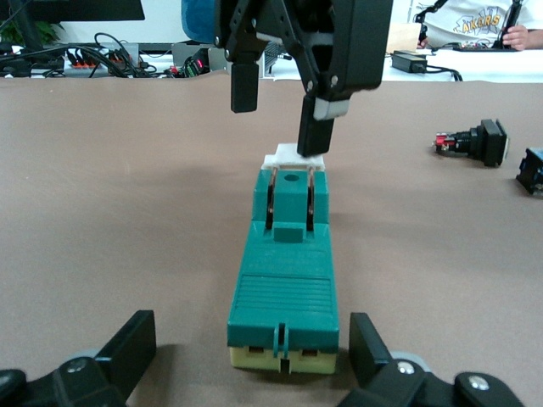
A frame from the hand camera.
Q1. Could you tell me the width of the load switch in millimeters? Reply in plain English.
A1. About 42 mm across.

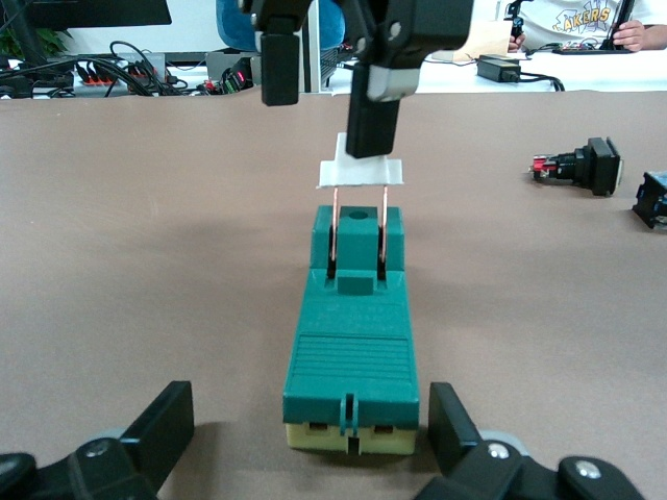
Q2. Could you tell me the width of the dark green load switch in millimeters? Reply in plain English.
A2. About 41 mm across.

